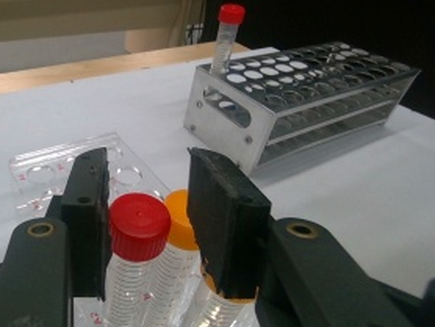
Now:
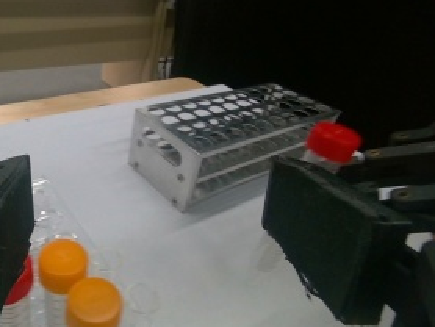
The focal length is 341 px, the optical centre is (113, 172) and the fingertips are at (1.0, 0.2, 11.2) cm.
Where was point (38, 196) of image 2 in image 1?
[111, 154]
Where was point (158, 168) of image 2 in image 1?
[221, 130]
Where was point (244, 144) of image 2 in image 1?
[320, 104]
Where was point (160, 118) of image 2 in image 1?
[225, 76]
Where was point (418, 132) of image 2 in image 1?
out of view
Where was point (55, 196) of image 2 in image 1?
[129, 152]
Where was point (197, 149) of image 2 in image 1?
[272, 108]
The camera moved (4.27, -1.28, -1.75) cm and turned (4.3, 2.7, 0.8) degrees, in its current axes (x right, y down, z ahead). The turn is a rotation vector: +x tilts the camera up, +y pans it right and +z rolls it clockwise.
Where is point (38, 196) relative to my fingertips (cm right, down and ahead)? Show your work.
Match in image 1: (111, 154)
Lens distortion: small
With the camera's turn undone = (111, 154) rotated by (-4.3, -2.7, -0.8) degrees = (95, 180)
Shift in x = 95 - 38 = 57 px
Pixels from centre = 95 - 113 = -18 px
Depth = (focal length × move right - pixels from centre × move ahead) / shift = (341 × 4.27 - (-18) × (-1.75)) / 57 = (1456.07 - 31.5) / 57 = 1424.57 / 57 = 25.0 cm
Right of the camera = (x - centre x) × depth / focal length = (38 - 113) × 25.0 / 341 = -5.5 cm
Down from the camera = (y - centre y) × depth / focal length = (196 - 172) × 25.0 / 341 = 1.8 cm
Offset = (right, down, depth) - fingertips = (-5.5, 1.8, 25.0) - (1.0, 0.2, 11.2) = (-6.5, 1.6, 13.8) cm
Is that point where the fingertips would close? no
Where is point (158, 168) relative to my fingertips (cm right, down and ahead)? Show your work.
Match in image 1: (221, 130)
Lens distortion: small
With the camera's turn undone = (221, 130) rotated by (-4.3, -2.7, -0.8) degrees = (203, 155)
Shift in x = 203 - 158 = 45 px
Pixels from centre = 203 - 113 = 90 px
Depth = (focal length × move right - pixels from centre × move ahead) / shift = (341 × 4.27 - 90 × (-1.75)) / 45 = (1456.07 - (-157.5)) / 45 = 1613.57 / 45 = 35.9 cm
Right of the camera = (x - centre x) × depth / focal length = (158 - 113) × 35.9 / 341 = 4.7 cm
Down from the camera = (y - centre y) × depth / focal length = (168 - 172) × 35.9 / 341 = -0.4 cm
Offset = (right, down, depth) - fingertips = (4.7, -0.4, 35.9) - (1.0, 0.2, 11.2) = (3.7, -0.6, 24.7) cm
Is that point where the fingertips would close? no
